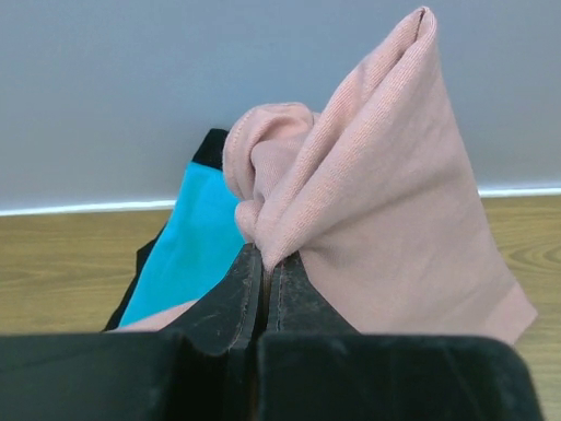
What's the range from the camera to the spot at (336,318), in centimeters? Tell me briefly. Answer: Close to 8.3 centimetres.
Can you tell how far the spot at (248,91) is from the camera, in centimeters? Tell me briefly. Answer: Around 31.8 centimetres.
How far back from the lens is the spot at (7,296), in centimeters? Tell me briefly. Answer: 46.0 centimetres.
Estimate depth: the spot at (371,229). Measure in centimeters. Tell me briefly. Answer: It's 14.8 centimetres away.
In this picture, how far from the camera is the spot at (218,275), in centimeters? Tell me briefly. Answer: About 33.7 centimetres from the camera.
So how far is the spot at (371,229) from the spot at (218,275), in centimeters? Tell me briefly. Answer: 21.0 centimetres or so.
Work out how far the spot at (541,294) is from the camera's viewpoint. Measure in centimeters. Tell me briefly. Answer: Around 36.2 centimetres.
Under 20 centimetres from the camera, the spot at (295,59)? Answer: No.
